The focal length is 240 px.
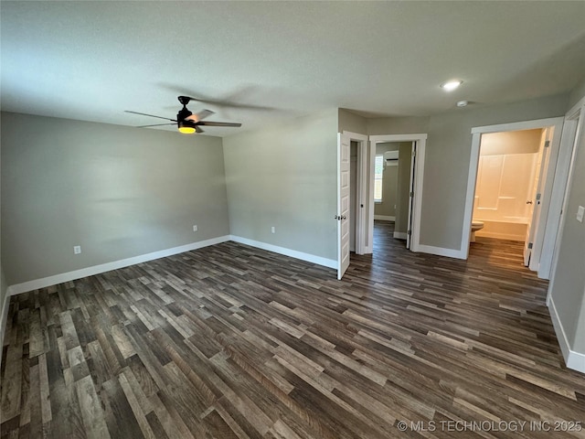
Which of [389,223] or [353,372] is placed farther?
[389,223]

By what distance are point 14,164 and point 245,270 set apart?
3.51m

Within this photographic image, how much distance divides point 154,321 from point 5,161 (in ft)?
9.95

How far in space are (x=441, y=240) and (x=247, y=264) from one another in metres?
3.58

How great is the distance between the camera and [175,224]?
4.94 metres

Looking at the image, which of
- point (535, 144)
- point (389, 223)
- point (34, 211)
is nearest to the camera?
point (34, 211)

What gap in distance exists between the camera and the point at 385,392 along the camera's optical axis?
1.73m

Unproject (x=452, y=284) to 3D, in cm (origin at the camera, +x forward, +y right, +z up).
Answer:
(328, 223, -91)

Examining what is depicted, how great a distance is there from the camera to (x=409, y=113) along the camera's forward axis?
3865 millimetres

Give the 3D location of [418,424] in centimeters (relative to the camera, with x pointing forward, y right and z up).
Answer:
(151, 80, -131)

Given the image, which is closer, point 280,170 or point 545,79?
point 545,79

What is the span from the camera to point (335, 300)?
3.00 m

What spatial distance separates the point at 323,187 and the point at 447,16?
101 inches

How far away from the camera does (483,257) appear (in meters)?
4.24

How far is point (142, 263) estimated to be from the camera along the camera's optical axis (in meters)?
4.45

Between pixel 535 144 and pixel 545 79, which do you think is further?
pixel 535 144

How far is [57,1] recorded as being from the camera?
4.09ft

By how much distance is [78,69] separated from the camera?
79.1 inches

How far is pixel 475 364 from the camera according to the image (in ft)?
6.45

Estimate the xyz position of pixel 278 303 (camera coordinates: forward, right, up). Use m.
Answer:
(2.99, -0.18, -1.06)

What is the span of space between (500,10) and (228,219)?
5.44 m

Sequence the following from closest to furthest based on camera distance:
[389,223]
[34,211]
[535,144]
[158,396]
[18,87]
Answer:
[158,396]
[18,87]
[34,211]
[535,144]
[389,223]

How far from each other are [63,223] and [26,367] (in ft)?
7.80
